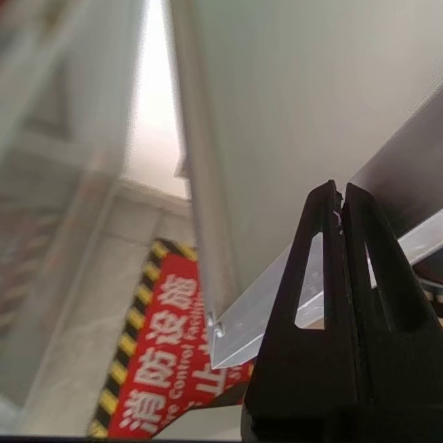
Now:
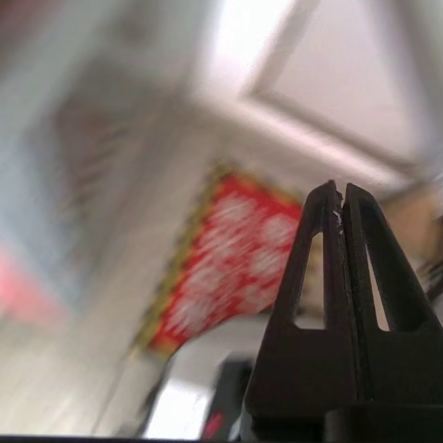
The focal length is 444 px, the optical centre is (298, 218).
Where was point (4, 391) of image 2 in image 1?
out of view
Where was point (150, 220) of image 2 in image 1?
[86, 317]
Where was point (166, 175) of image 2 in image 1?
[100, 266]
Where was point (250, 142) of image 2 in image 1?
[187, 218]
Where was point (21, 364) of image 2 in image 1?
out of view
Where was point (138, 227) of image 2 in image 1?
[74, 327]
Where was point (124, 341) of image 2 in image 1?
out of view
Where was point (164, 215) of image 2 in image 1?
[102, 309]
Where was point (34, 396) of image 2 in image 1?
out of view
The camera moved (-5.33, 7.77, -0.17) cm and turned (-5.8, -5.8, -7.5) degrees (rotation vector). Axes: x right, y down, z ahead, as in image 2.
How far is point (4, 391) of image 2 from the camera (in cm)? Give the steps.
Match in image 1: out of view, so can't triangulate
Depth by eye ~ 103.4 cm
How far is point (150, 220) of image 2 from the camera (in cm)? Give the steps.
Match in image 1: (86, 317)
Lens distortion: small
Corrected for the turn = (86, 317) rotated by (5.8, 5.8, 7.5) degrees = (134, 244)
Shift in y = 244 - 220 = 24 px
Pixels from centre = 244 - 218 = 26 px
Depth = (focal length * move down - pixels from centre * move ahead) / shift = (444 * 7.77 - 26 * (-0.17)) / 24 = (3449.88 - (-4.42)) / 24 = 3454.3 / 24 = 143.9 cm
